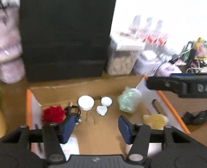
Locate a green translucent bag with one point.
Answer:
(128,101)

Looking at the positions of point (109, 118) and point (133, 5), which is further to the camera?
point (133, 5)

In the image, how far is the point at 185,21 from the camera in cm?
54.8

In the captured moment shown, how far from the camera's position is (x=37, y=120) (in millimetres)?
263

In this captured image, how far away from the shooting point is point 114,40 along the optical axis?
1.224ft

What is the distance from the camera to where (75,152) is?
224 millimetres

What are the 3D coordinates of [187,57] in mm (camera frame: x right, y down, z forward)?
(489, -153, 671)

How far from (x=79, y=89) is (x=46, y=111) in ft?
0.331

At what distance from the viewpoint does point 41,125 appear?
0.916 feet

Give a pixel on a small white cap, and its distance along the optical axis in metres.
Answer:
(102,110), 0.351 metres

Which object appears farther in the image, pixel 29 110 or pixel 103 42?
pixel 103 42

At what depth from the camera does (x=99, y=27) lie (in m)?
0.350

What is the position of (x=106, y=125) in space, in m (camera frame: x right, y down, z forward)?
(0.007, 0.104, 0.329)

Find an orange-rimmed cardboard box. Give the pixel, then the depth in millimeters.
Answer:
[28, 105], 246 millimeters

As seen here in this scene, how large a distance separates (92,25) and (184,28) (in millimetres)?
531

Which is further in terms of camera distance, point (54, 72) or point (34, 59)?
point (54, 72)

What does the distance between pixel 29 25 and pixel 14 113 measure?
0.236 metres

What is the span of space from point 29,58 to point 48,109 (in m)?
0.168

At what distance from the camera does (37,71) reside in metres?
0.380

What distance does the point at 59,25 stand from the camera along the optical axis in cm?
31.6
